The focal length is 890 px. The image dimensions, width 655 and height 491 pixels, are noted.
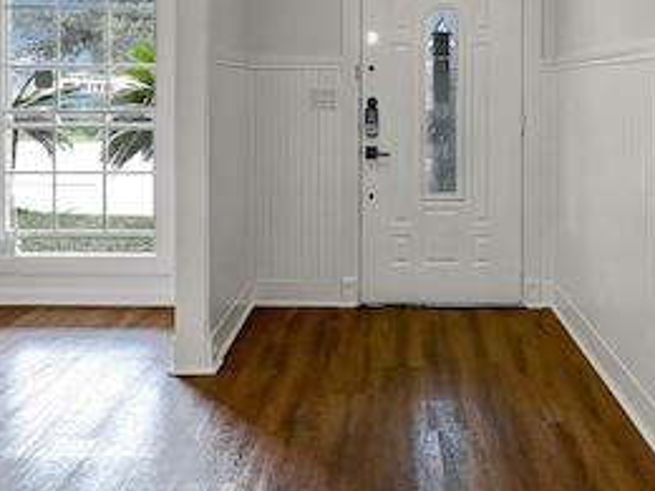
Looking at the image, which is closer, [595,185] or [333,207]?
[595,185]

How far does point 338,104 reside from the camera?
519 cm

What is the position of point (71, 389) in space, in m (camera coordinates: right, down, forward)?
(-1.09, 0.60, 4.00)

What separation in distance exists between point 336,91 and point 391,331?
1.44m

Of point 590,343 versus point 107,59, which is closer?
point 590,343

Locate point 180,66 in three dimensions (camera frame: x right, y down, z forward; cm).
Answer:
(-66, -81, 400)

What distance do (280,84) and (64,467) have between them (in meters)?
2.72

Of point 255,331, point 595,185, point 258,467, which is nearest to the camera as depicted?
point 258,467

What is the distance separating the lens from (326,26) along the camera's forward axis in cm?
515

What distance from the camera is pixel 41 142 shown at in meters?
5.55

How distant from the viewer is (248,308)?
518 cm

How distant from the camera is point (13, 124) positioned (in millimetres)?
5530

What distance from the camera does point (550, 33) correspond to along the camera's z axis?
198 inches

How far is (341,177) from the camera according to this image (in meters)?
5.25

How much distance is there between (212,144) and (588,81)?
1.81 metres

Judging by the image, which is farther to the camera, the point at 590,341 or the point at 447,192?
the point at 447,192

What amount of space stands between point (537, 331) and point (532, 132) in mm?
1185

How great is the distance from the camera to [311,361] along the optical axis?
14.1 feet

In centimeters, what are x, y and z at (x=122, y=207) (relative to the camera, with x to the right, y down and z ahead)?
(-125, -25, 558)

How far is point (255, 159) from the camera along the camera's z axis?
17.3 ft

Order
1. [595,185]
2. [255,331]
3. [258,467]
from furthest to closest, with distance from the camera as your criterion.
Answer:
[255,331]
[595,185]
[258,467]

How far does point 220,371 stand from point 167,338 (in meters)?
0.70

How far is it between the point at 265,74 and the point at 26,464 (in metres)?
2.75
